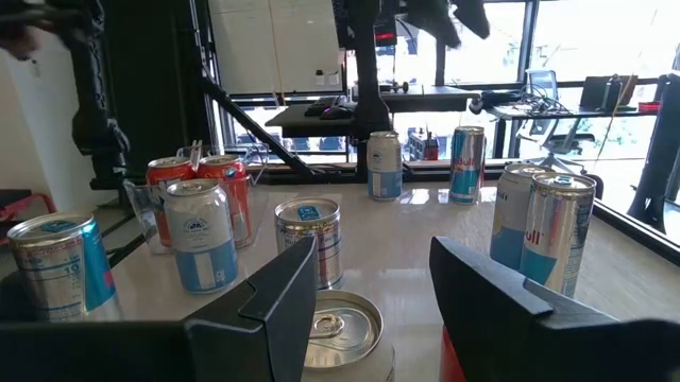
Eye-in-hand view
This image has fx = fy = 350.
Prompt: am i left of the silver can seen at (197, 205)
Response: No.

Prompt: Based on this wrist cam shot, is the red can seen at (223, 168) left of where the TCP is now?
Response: Yes.

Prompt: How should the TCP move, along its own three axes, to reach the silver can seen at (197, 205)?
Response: Left 16.6 centimeters, down 8.2 centimeters and forward 23.4 centimeters.

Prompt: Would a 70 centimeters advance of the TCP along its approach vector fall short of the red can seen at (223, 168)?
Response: No.

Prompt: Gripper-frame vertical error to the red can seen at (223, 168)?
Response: Down 7.0 centimeters.

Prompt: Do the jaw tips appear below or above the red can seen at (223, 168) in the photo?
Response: Below.

